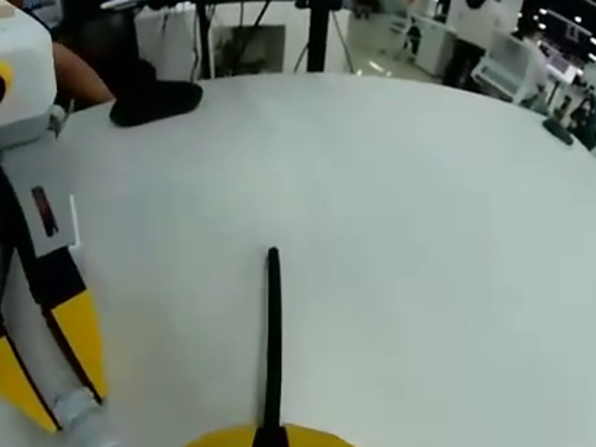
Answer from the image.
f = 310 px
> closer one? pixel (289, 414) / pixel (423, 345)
pixel (289, 414)
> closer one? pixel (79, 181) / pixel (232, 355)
pixel (232, 355)
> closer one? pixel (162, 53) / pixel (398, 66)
pixel (162, 53)
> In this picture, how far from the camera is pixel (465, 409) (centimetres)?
12.1
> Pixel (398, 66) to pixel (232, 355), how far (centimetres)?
395.5
